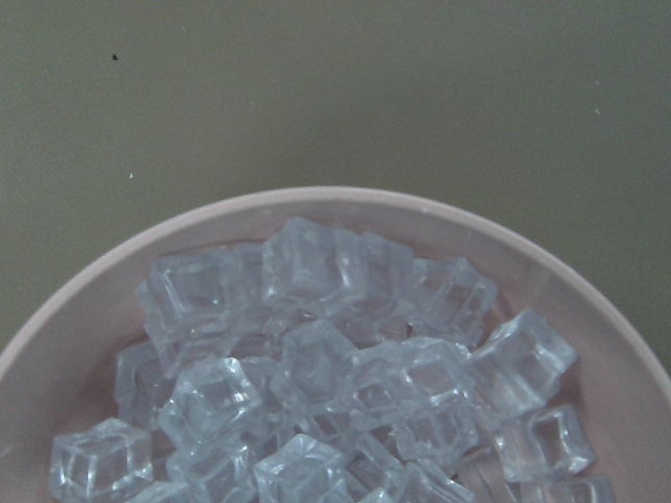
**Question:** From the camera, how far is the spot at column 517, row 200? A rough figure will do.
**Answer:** 22 cm, roughly.

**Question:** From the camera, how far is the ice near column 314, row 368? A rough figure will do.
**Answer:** 15 cm, roughly.

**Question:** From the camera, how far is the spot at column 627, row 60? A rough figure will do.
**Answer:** 22 cm, roughly.

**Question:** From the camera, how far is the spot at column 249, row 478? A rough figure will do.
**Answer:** 16 cm, roughly.

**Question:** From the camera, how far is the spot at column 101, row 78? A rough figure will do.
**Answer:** 22 cm, roughly.

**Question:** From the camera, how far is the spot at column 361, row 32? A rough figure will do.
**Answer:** 22 cm, roughly.

